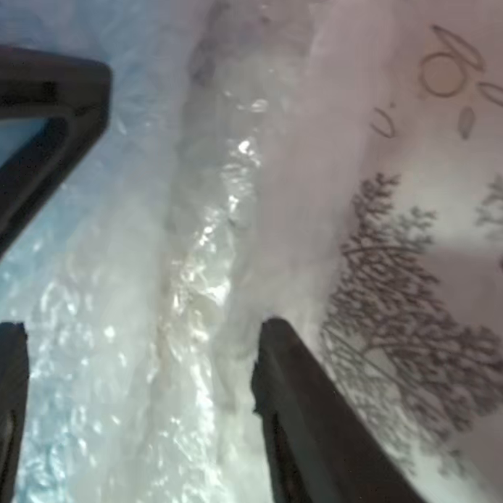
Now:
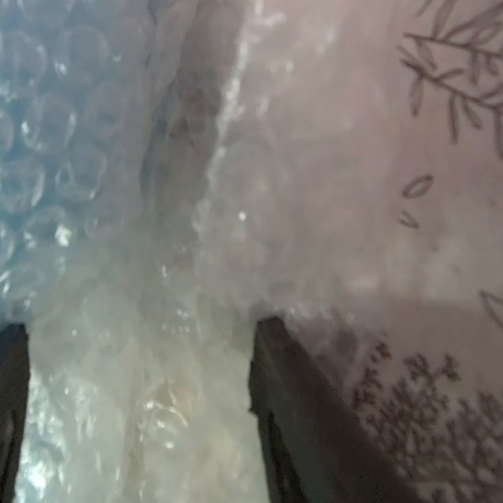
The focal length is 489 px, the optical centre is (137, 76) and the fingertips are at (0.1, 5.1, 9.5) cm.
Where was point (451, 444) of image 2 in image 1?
[345, 226]
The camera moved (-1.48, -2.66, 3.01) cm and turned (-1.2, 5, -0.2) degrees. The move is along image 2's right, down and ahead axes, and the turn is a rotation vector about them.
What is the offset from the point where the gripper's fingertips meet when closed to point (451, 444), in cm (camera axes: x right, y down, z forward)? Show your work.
Same point in image 1: (345, 226)
Lens distortion: small
Corrected for the turn = (345, 226) rotated by (1.2, -5, 0.2) degrees = (295, 211)
Shift in y = 211 − 444 = -233 px
Pixels from centre = 211 − 76 = 135 px
Depth = (focal length × move down − pixels from centre × move ahead) ÷ shift = (489 × (-2.66) − 135 × 3.01) ÷ (-233) = (-1300.74 − 406.35) ÷ (-233) = -1707.09 ÷ (-233) = 7.3 cm
Right of the camera ≈ 4.7 cm
Down from the camera ≈ 5.2 cm
Offset = (right, down, depth) − fingertips = (4.7, 5.2, 7.3) − (0.1, 5.1, 9.5) = (4.6, 0.1, -2.2) cm
Would the fingertips close on that exact spot? maybe
